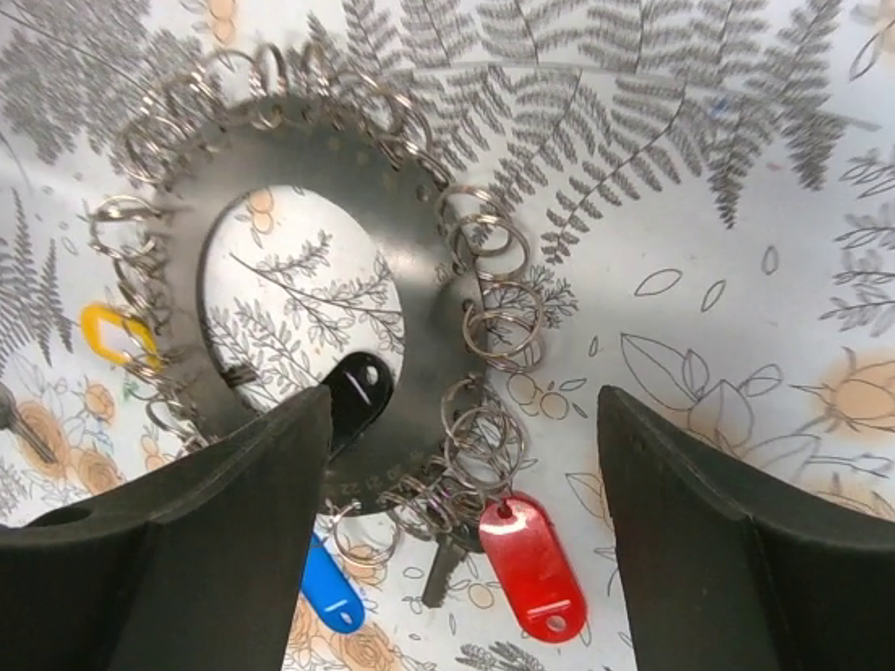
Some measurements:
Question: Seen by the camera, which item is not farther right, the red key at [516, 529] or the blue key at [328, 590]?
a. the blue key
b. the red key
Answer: a

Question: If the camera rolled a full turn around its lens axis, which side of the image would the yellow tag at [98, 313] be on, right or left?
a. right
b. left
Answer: b

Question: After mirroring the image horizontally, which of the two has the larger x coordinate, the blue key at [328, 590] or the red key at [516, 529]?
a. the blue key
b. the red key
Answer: a

